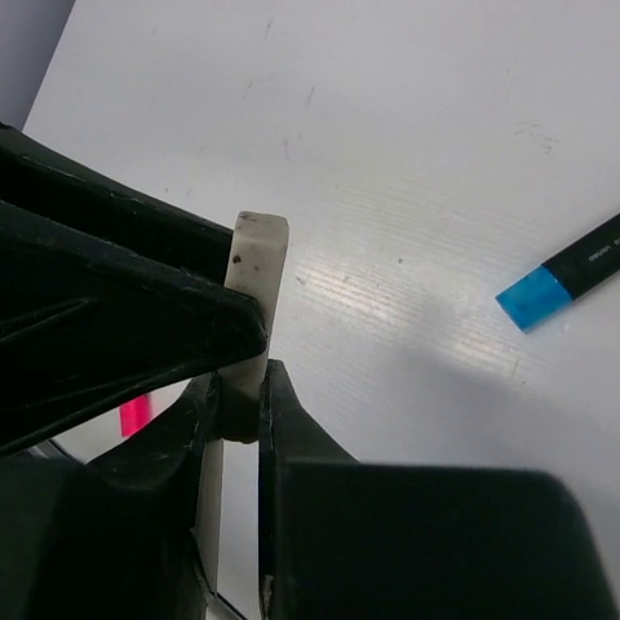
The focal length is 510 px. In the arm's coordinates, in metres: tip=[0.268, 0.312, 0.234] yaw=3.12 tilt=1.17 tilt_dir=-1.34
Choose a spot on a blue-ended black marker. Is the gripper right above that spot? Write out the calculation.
Blue-ended black marker: at (596, 257)
Going straight down, the gripper lands at: (244, 371)
Error right in the picture ≈ 0.102 m
Error up in the picture ≈ 0.076 m
Picture right, in the arm's axes = (cos(yaw), sin(yaw)) = (cos(3.12), sin(3.12)) = (-1.000, 0.022)
Picture up, in the arm's axes = (-sin(yaw), cos(yaw)) = (-0.022, -1.000)
Move = error right * picture right + error up * picture up = 0.102 * (-1.000, 0.022) + 0.076 * (-0.022, -1.000) = (-0.104, -0.074) m
Goal = tip + move = (0.268, 0.312) + (-0.104, -0.074) = (0.164, 0.238) m
Distance to move = sqrt((-0.104)^2 + (-0.074)^2) = 0.128 m
Lined up (within 0.02 m)? 0.128 >= 0.02, so no
